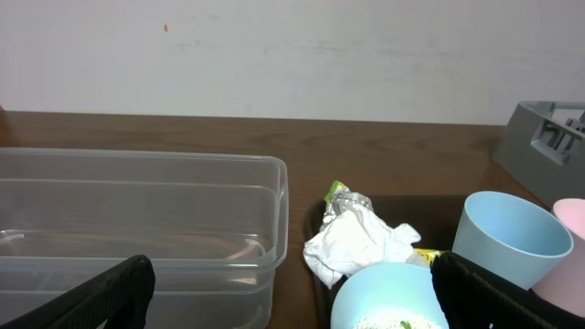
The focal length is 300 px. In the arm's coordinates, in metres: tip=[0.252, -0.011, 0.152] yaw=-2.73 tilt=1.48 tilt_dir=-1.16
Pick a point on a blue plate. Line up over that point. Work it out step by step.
Blue plate: at (390, 284)
Spot straight below the gripper: below the image
Error right in the image ≈ 0.088 m
Error up in the image ≈ 0.094 m
Image right, in the arm's axes = (cos(yaw), sin(yaw)) = (cos(-2.73), sin(-2.73)) = (-0.916, -0.400)
Image up, in the arm's axes = (-sin(yaw), cos(yaw)) = (0.400, -0.916)
Move = error right × image right + error up × image up = 0.088 × (-0.916, -0.400) + 0.094 × (0.400, -0.916) = (-0.043, -0.121) m
Goal = tip + move = (0.252, -0.011) + (-0.043, -0.121) = (0.209, -0.132) m
Distance to move = √((-0.043)² + (-0.121)²) = 0.128 m
Already lined up (within 0.02 m)? 0.128 ≥ 0.02, so no
